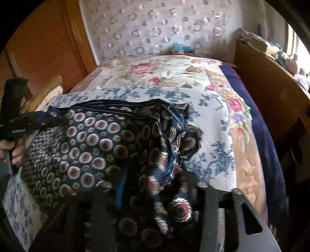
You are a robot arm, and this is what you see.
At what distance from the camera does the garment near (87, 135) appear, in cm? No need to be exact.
15

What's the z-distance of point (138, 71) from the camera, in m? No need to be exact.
1.01

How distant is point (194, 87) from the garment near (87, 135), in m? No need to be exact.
0.80

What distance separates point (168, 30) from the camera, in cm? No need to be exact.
132

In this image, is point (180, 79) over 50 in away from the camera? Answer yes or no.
no

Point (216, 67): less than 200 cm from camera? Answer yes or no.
yes

